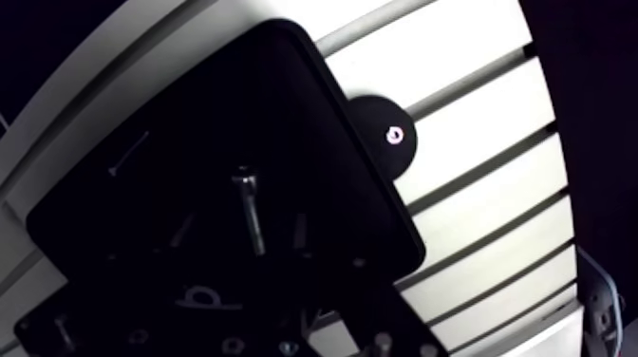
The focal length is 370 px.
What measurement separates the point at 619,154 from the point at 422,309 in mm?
1538

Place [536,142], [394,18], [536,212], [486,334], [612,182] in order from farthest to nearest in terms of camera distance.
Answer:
[612,182] → [486,334] → [536,212] → [536,142] → [394,18]

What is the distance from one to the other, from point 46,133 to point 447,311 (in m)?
0.29

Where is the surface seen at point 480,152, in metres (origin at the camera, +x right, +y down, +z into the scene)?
(0.091, -0.020, 0.184)

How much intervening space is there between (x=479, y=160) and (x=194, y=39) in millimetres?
160

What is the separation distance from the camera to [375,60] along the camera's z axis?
0.16 meters

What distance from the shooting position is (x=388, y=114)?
16.4 cm

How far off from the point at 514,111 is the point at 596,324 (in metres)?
0.25

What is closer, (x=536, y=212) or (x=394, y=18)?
(x=394, y=18)

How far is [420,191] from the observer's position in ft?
0.63

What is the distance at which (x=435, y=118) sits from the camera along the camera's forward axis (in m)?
0.18

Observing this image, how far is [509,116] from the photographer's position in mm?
176

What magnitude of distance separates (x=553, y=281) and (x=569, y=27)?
3.755ft

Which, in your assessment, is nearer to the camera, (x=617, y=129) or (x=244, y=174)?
(x=244, y=174)

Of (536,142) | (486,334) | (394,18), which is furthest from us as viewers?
(486,334)

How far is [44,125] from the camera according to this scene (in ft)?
0.53

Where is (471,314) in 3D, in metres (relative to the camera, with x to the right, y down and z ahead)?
(0.117, 0.095, 0.244)

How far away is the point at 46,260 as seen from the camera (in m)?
0.20

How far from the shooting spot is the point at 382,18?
0.16 metres

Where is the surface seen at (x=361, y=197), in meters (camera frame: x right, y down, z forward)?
(0.024, 0.005, 0.187)

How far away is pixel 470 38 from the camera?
6.17 inches

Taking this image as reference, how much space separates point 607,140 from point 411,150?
148.4 centimetres
